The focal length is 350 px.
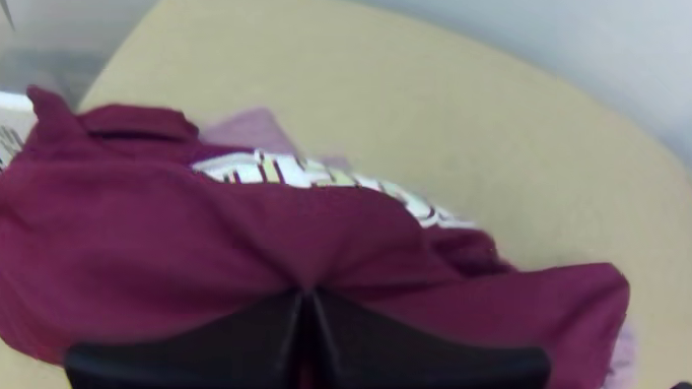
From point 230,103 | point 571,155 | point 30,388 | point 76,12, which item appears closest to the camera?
point 30,388

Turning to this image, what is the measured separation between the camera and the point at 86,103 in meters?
0.241

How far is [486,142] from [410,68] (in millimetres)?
103

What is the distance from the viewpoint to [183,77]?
0.888 ft

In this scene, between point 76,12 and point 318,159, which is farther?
point 76,12

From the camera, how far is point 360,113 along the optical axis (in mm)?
287

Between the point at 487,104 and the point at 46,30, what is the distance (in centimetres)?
68.1

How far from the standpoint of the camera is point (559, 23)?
0.355 metres

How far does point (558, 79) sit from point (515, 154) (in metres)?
0.197

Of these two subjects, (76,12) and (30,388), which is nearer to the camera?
(30,388)

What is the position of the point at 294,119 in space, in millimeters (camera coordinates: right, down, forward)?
(-40, -60, 271)

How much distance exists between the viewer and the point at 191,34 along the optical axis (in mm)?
298

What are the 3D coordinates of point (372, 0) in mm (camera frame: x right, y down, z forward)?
(38, -233, 376)

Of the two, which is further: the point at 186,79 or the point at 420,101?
the point at 420,101

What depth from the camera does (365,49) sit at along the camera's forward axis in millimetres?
328

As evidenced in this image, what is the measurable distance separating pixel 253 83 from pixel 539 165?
27.9cm

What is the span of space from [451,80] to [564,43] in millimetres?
220

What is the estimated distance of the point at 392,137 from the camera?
28.2cm

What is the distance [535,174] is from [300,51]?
0.823 ft

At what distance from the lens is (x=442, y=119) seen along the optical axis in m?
0.304

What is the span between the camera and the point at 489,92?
339 millimetres

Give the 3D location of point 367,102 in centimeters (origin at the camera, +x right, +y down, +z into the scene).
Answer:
(2.0, -7.9, 29.4)

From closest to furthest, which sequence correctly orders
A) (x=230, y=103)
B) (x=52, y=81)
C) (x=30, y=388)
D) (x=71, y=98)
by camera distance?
(x=30, y=388) → (x=230, y=103) → (x=52, y=81) → (x=71, y=98)
